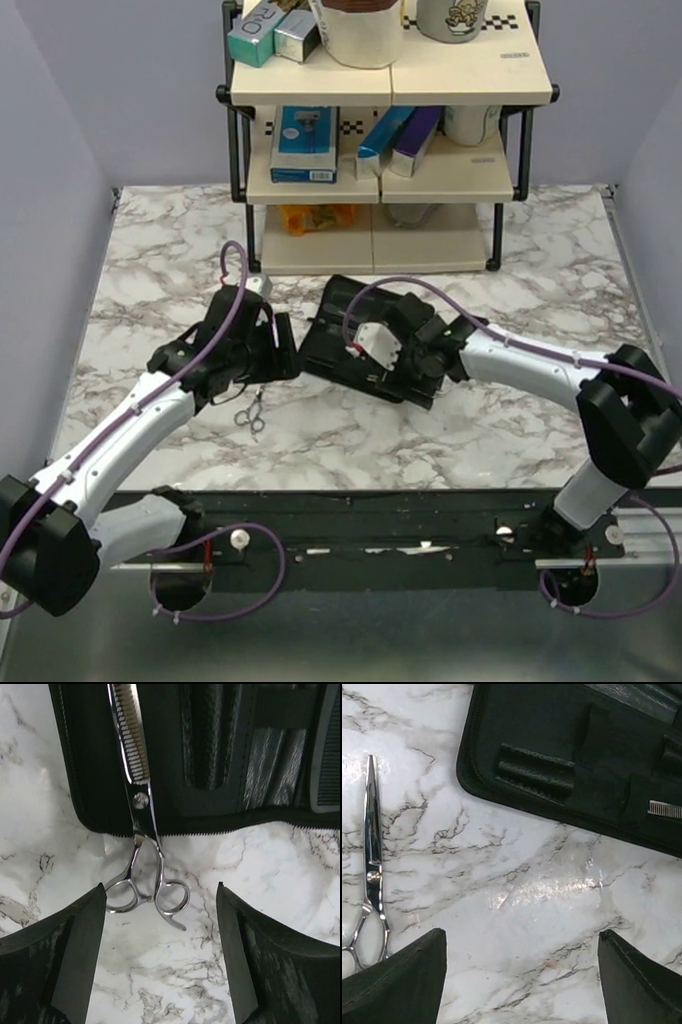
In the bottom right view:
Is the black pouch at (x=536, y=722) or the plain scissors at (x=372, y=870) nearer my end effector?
plain scissors
